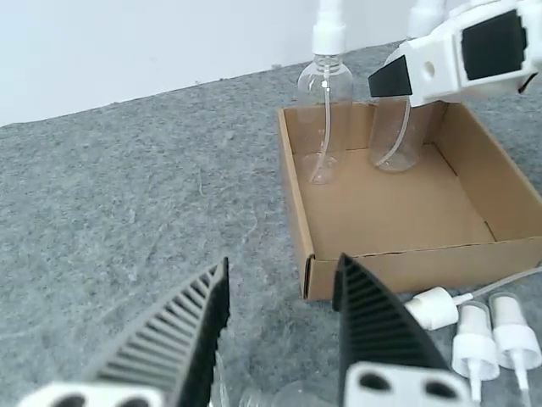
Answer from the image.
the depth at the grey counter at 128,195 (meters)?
0.365 m or so.
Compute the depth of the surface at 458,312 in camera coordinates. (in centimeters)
The surface at 458,312 sits about 24.8 cm away.
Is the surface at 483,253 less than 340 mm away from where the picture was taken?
Yes.
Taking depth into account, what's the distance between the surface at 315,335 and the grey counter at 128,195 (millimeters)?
Looks like 217 mm.
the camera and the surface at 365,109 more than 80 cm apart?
No.
